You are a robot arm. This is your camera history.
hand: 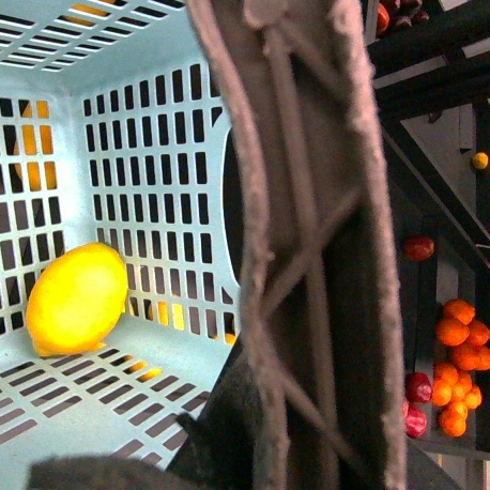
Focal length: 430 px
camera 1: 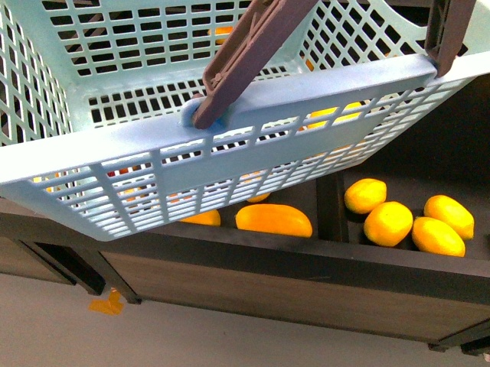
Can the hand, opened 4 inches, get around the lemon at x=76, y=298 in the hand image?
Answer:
yep
